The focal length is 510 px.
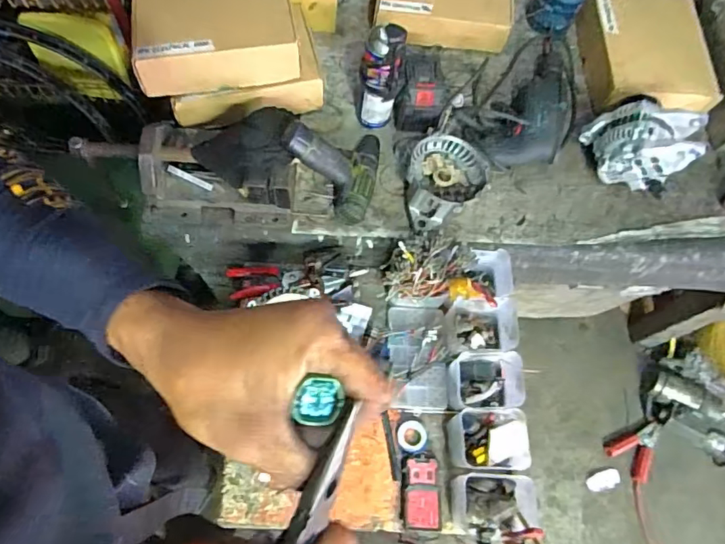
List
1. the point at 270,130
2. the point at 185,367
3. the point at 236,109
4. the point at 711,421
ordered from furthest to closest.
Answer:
the point at 711,421 > the point at 236,109 > the point at 270,130 > the point at 185,367

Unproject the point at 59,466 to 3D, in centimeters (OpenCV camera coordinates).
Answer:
(-20.8, 13.3, 33.6)

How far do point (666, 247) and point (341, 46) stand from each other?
2.456 ft

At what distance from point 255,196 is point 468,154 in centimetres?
39.1

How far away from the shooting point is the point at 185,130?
2.998 feet

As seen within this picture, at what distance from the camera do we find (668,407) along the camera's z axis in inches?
55.32

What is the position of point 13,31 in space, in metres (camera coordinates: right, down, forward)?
(-0.729, -0.502, 1.019)

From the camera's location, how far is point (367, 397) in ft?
0.77

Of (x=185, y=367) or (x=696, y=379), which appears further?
(x=696, y=379)

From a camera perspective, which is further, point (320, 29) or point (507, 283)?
point (320, 29)

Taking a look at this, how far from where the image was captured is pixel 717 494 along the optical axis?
1.38 metres

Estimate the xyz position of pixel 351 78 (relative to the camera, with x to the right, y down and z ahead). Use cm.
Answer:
(-2.4, -39.9, 104.0)

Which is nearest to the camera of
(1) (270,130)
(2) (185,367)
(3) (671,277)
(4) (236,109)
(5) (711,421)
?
(2) (185,367)

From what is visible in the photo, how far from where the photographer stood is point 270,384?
0.23 metres

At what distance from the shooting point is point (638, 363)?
58.13 inches

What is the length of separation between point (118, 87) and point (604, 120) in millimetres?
1045

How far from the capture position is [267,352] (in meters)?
0.23

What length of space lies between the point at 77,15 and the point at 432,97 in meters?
0.75

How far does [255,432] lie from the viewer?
22.7 centimetres

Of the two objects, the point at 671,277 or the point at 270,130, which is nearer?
the point at 270,130

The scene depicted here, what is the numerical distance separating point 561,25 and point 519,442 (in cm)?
86.0

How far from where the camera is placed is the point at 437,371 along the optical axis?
877 mm

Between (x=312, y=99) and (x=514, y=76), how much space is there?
16.72 inches
